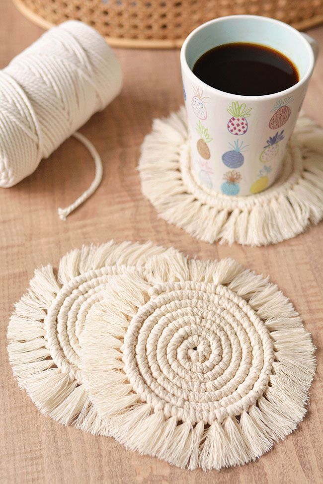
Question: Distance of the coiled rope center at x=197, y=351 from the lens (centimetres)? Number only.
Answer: 50.0

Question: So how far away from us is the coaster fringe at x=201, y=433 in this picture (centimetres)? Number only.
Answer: 47.6

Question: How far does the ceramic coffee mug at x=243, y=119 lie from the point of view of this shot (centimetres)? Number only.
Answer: 51.0

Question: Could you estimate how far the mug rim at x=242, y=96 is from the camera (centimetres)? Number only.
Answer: 49.9

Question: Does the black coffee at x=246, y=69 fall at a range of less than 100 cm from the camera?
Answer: Yes

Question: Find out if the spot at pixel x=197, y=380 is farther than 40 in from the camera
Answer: No

